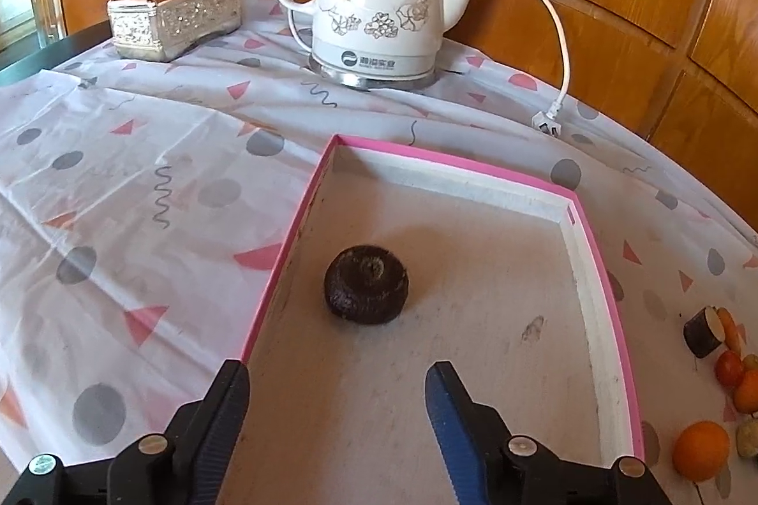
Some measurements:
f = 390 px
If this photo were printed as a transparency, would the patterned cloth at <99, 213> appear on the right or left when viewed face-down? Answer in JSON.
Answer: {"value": "right"}
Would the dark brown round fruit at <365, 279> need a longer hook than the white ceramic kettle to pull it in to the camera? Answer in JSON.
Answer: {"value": "no"}
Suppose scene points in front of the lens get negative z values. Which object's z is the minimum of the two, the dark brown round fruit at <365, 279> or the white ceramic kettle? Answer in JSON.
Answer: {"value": "the white ceramic kettle"}
